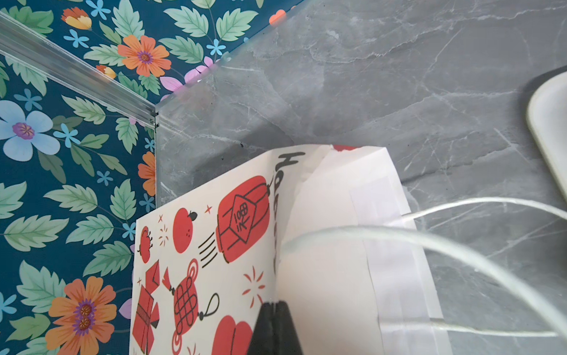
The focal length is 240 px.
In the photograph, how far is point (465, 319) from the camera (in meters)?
0.218

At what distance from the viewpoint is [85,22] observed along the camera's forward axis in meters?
0.375

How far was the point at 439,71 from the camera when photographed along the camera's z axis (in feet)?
0.913

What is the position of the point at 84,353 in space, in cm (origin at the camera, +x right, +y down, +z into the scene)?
(-28.1, 23.2, 33.1)

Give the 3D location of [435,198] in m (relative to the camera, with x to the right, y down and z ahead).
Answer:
(0.152, 0.020, 0.249)

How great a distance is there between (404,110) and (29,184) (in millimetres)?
516

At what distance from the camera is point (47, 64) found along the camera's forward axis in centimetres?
39.4

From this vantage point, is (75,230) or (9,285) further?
(75,230)

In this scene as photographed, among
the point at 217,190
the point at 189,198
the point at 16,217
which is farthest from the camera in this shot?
the point at 16,217

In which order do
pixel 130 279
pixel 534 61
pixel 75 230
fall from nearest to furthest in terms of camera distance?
pixel 534 61
pixel 75 230
pixel 130 279

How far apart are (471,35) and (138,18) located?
46.6 centimetres

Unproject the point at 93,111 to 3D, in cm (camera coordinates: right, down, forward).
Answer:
(-36.5, -11.8, 45.6)

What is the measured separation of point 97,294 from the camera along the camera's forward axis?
366mm

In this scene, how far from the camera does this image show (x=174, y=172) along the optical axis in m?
0.435

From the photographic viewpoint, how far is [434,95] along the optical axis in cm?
27.5

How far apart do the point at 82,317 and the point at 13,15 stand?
426mm

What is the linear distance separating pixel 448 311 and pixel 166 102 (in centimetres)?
57.0

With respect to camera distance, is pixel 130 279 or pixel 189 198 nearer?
pixel 189 198

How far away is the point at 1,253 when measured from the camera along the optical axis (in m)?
0.292

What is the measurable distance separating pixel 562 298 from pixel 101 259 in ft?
1.815

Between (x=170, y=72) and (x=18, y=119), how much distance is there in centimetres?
24.4

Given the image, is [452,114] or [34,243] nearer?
[452,114]

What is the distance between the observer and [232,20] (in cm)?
42.3
